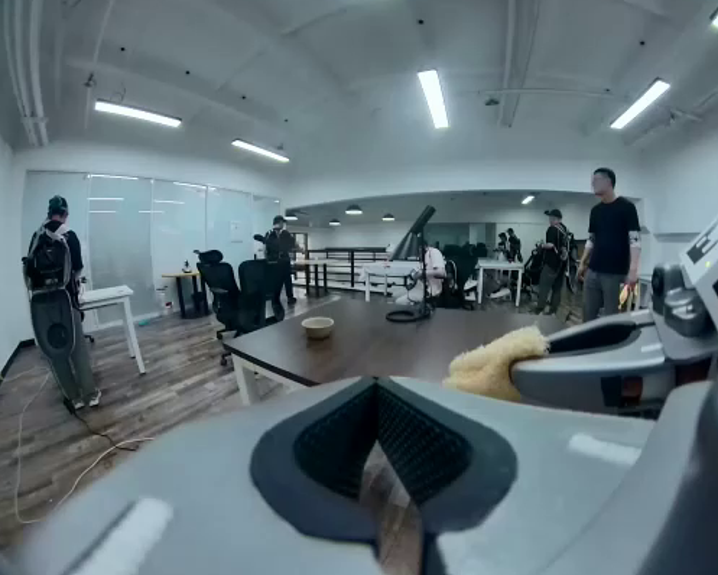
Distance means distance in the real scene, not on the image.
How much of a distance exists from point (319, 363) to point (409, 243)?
1.983ft

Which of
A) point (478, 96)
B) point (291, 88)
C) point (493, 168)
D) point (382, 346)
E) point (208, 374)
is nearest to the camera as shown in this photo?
point (382, 346)

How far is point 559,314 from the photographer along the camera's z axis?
266.7 centimetres

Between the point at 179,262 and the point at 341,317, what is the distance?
390.1 cm

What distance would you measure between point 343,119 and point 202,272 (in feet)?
12.100

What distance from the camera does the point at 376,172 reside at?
13.270ft

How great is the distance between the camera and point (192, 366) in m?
1.753

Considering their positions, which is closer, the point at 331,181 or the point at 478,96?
the point at 478,96

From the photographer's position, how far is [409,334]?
786mm

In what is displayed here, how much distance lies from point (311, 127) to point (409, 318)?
184.81 inches

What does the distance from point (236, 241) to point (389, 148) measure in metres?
3.699

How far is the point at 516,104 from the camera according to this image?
209.0 centimetres

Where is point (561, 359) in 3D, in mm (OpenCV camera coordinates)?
(124, 47, 102)

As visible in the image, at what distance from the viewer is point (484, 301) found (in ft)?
12.182

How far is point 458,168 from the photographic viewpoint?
3.336 m

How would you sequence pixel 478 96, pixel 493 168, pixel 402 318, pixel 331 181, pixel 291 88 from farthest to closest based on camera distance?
pixel 331 181 > pixel 493 168 > pixel 291 88 > pixel 478 96 > pixel 402 318

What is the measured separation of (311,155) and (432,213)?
15.901 feet

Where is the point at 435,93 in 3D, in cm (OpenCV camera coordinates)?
(79.7, -207.6, 173.4)

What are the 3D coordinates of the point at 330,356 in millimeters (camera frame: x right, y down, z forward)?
(-87, 206, 641)

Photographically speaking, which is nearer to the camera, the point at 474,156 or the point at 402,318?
the point at 402,318

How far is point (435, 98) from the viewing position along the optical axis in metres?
1.839

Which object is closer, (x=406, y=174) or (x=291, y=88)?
(x=291, y=88)

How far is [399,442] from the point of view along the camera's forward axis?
3.45 inches
